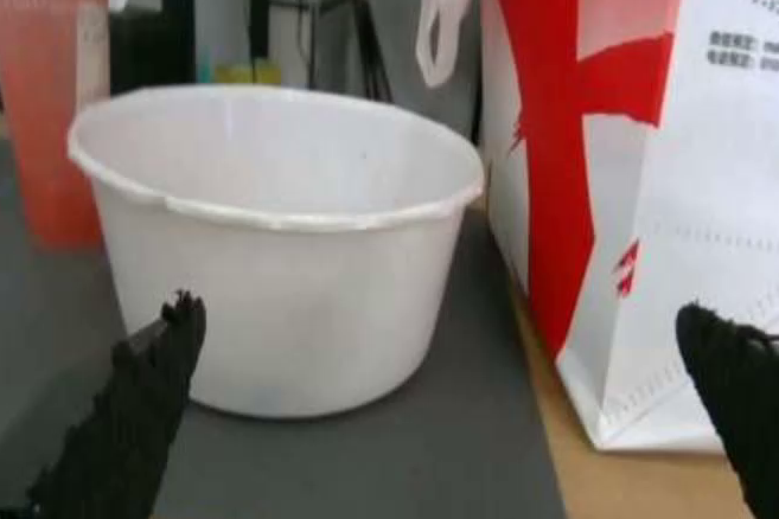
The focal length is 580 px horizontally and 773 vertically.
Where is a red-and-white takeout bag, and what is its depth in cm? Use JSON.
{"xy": [726, 155], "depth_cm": 25.5}
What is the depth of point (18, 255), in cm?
39.1
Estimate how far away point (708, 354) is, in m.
0.11
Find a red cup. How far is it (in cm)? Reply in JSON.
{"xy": [38, 61], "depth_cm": 36.4}
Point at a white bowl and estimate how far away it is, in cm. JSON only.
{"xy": [282, 243], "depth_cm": 24.1}
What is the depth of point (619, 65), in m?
0.26
